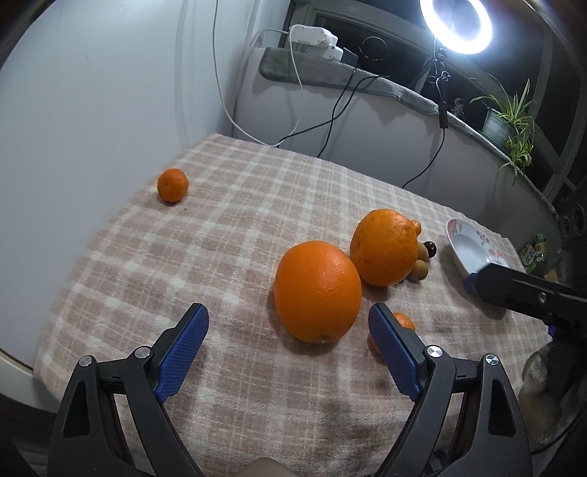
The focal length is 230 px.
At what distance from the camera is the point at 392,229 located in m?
0.175

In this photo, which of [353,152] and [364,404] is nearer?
[364,404]

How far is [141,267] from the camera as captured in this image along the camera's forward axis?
6.64 inches

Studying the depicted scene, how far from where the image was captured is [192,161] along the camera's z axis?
0.306 metres

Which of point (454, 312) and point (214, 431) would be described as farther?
point (454, 312)

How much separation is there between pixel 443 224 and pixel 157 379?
1.487ft

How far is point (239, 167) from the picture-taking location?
12.51 inches

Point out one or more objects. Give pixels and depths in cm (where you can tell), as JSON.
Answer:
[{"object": "white wall", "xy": [91, 128]}, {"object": "ring light", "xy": [456, 24]}, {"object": "white flowered bowl", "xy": [473, 251], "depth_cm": 29.8}, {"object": "small mandarin", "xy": [402, 321]}, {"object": "potted plant", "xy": [507, 121]}]

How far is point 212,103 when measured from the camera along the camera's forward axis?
360mm

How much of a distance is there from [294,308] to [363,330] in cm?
8.0

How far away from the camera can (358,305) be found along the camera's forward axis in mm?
148

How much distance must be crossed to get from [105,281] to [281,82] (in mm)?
510

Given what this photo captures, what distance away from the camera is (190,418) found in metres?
0.102

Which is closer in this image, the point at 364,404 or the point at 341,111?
the point at 364,404

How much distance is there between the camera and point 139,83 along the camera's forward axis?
0.529 ft

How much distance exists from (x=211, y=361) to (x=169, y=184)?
0.191 m

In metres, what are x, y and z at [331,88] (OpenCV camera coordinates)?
(0.096, -0.351, 0.417)

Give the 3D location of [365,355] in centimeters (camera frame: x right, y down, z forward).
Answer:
(6.3, 9.1, 16.1)
